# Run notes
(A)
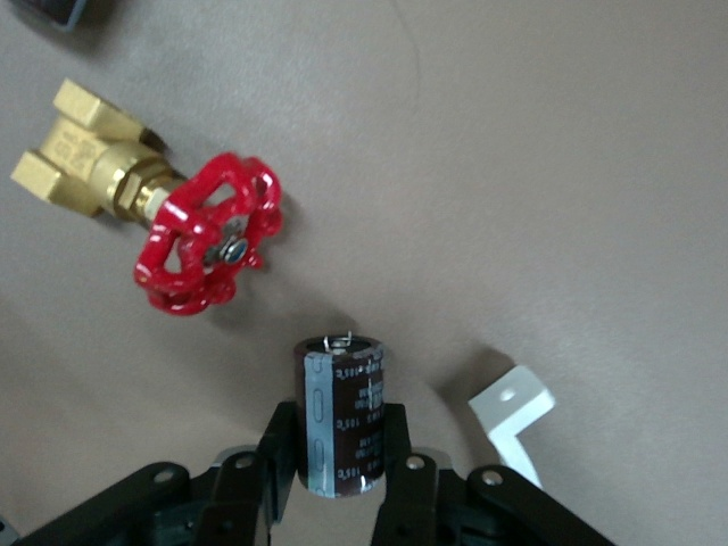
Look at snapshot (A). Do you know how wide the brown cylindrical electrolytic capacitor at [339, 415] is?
It's about 3 cm across.
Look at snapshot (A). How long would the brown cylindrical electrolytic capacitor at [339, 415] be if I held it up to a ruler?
About 5 cm, I think.
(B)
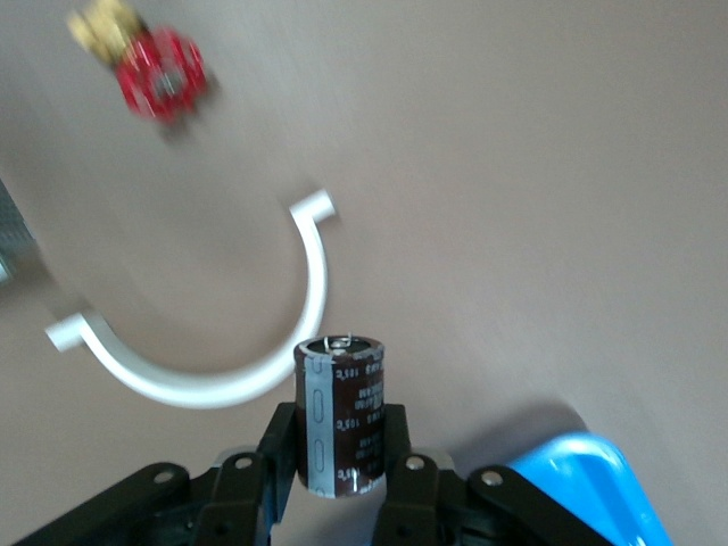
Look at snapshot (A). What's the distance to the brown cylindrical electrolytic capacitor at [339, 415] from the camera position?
Looks like 13 cm.
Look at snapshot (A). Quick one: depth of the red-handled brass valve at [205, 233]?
I'd say 11 cm.
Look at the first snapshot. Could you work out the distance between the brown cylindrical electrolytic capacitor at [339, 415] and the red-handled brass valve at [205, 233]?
Straight line: 7 cm.
